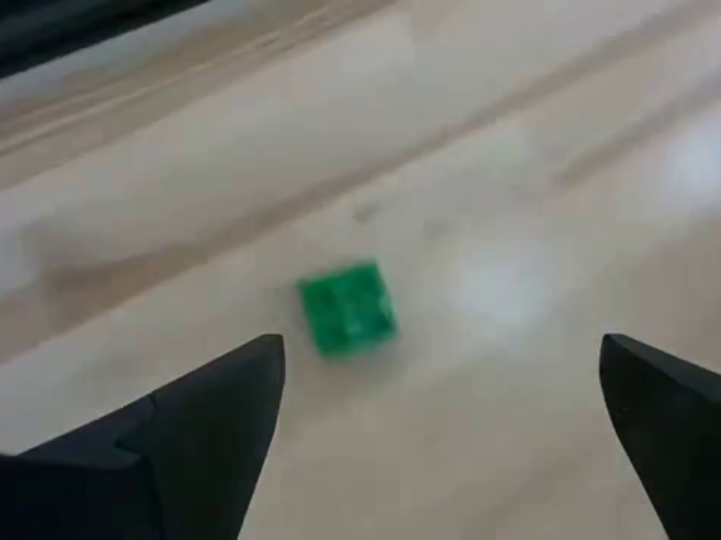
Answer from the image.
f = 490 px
**Kindly provide the distance between the lone green cube at column 350, row 309 and the spot at pixel column 343, row 269. (Unit: cm) No need to be exact.**
3 centimeters

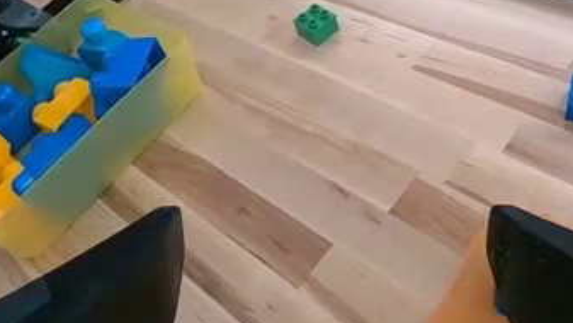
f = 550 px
**Kindly provide the distance between the loose green cube at column 315, row 24 and the spot at pixel column 356, row 232. (Unit: cm) No need to be exact.**
23 centimeters

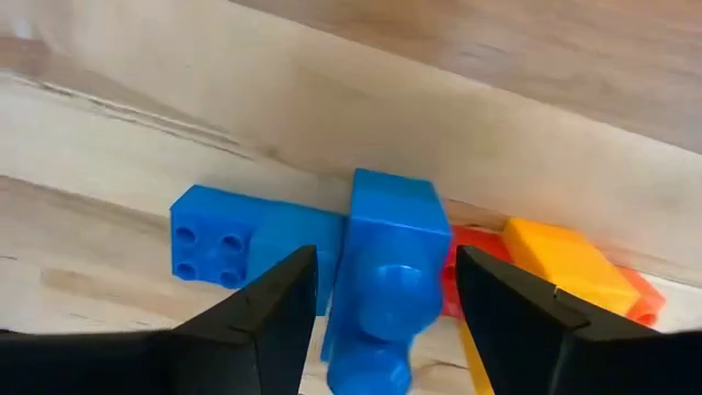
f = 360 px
**Kindly provide the distance between the flat blue block at column 215, row 247 and the spot at pixel column 661, row 227. (Unit: cm) No need to be exact.**
18 centimeters

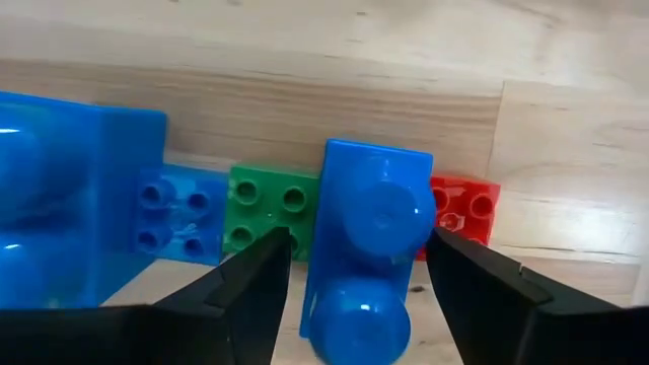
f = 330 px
**Kindly provide the distance between the spot at pixel column 419, row 136 and the spot at pixel column 155, row 197. (Unit: cm) No need to be exact.**
10 centimeters

